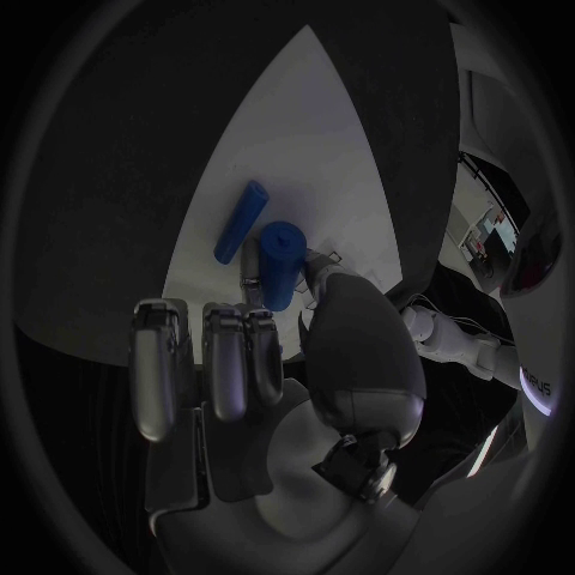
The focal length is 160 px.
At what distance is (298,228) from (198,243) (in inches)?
3.10

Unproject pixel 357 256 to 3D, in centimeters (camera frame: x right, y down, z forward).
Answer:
(9.1, -3.0, 18.5)

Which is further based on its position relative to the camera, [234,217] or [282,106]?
[234,217]

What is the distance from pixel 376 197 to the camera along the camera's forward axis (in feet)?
0.413

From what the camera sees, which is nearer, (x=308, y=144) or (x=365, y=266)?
(x=308, y=144)

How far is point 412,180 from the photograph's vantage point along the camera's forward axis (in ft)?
0.399

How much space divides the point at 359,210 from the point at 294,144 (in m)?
0.083

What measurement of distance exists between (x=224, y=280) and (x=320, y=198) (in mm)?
101

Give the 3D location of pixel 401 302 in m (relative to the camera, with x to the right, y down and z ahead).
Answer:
(0.436, 0.046, 0.500)

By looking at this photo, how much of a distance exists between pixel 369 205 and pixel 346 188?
1.43 inches

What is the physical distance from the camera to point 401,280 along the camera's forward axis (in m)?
0.324

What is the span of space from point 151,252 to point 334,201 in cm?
14.7

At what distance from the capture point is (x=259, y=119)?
65mm

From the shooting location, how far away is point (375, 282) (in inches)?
10.16

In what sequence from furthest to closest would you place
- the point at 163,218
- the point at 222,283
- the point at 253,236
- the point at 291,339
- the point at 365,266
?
1. the point at 291,339
2. the point at 365,266
3. the point at 222,283
4. the point at 253,236
5. the point at 163,218

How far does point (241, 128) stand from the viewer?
6.6 centimetres

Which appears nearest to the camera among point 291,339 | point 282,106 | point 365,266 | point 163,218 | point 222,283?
point 282,106

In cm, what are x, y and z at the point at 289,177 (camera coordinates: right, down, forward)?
(0.4, -5.6, 9.4)

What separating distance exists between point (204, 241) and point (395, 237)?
0.740 feet

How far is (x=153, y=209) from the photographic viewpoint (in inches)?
3.10

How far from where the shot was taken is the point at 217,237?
109 millimetres

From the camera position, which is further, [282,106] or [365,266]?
[365,266]

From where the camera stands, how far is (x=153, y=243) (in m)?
0.095
